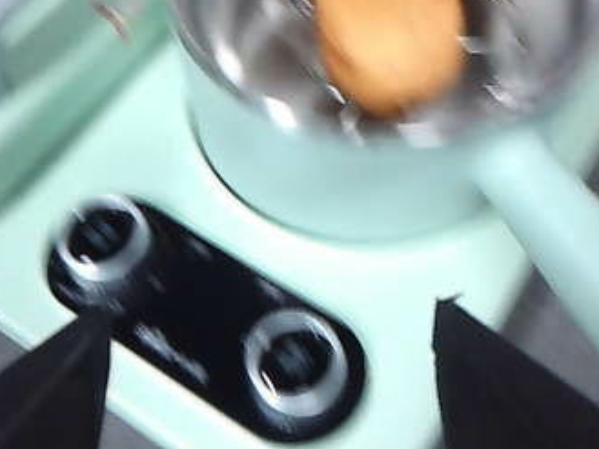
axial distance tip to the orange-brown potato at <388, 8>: 16.9 centimeters
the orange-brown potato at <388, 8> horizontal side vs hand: right
